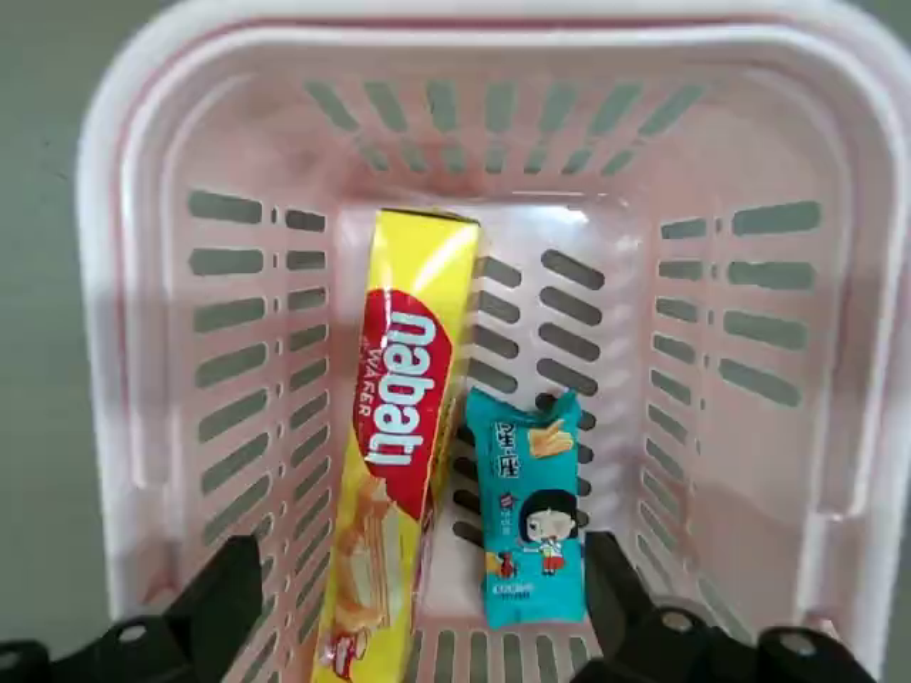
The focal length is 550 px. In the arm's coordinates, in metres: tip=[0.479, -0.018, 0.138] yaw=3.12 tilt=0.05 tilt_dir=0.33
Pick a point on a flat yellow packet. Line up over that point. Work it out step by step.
Flat yellow packet: pixel (393, 470)
Spot straight below the gripper: (442, 464)
Offset right in the image ≈ -0.016 m
Offset up in the image ≈ 0.005 m
Image right, in the arm's axes = (cos(yaw), sin(yaw)) = (cos(3.12), sin(3.12)) = (-1.000, 0.022)
Image up, in the arm's axes = (-sin(yaw), cos(yaw)) = (-0.022, -1.000)
Move = offset right × image right + offset up × image up = -0.016 × (-1.000, 0.022) + 0.005 × (-0.022, -1.000) = (0.016, -0.005) m
Target = tip + move = (0.479, -0.018) + (0.016, -0.005) = (0.495, -0.023) m
Distance to move = √(0.016² + (-0.005)²) = 0.017 m
Lined up to begin with (within 0.02 m)? 0.017 < 0.02, so yes
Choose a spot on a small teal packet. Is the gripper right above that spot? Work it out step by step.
Small teal packet: pixel (530, 508)
Spot straight below the gripper: (442, 464)
Offset right in the image ≈ 0.038 m
Offset up in the image ≈ -0.036 m
Image right, in the arm's axes = (cos(yaw), sin(yaw)) = (cos(3.12), sin(3.12)) = (-1.000, 0.022)
Image up, in the arm's axes = (-sin(yaw), cos(yaw)) = (-0.022, -1.000)
Move = offset right × image right + offset up × image up = 0.038 × (-1.000, 0.022) + (-0.036) × (-0.022, -1.000) = (-0.037, 0.037) m
Target = tip + move = (0.479, -0.018) + (-0.037, 0.037) = (0.442, 0.019) m
Distance to move = √((-0.037)² + 0.037²) = 0.052 m
Lined up (within 0.02 m)? 0.052 ≥ 0.02, so no
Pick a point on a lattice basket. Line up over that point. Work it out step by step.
Lattice basket: pixel (170, 84)
Spot straight below the gripper: (442, 464)
Offset right in the image ≈ -0.057 m
Offset up in the image ≈ 0.118 m
Image right, in the arm's axes = (cos(yaw), sin(yaw)) = (cos(3.12), sin(3.12)) = (-1.000, 0.022)
Image up, in the arm's axes = (-sin(yaw), cos(yaw)) = (-0.022, -1.000)
Move = offset right × image right + offset up × image up = -0.057 × (-1.000, 0.022) + 0.118 × (-0.022, -1.000) = (0.054, -0.119) m
Target = tip + move = (0.479, -0.018) + (0.054, -0.119) = (0.533, -0.137) m
Distance to move = √(0.054² + (-0.119)²) = 0.131 m
Lined up to begin with (within 0.02 m)? 0.131 ≥ 0.02, so no
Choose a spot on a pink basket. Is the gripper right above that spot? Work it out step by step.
Pink basket: pixel (128, 286)
Spot straight below the gripper: (442, 464)
Offset right in the image ≈ -0.071 m
Offset up in the image ≈ 0.071 m
Image right, in the arm's axes = (cos(yaw), sin(yaw)) = (cos(3.12), sin(3.12)) = (-1.000, 0.022)
Image up, in the arm's axes = (-sin(yaw), cos(yaw)) = (-0.022, -1.000)
Move = offset right × image right + offset up × image up = -0.071 × (-1.000, 0.022) + 0.071 × (-0.022, -1.000) = (0.069, -0.073) m
Target = tip + move = (0.479, -0.018) + (0.069, -0.073) = (0.548, -0.091) m
Distance to move = √(0.069² + (-0.073)²) = 0.100 m
Lined up (within 0.02 m)? 0.100 ≥ 0.02, so no
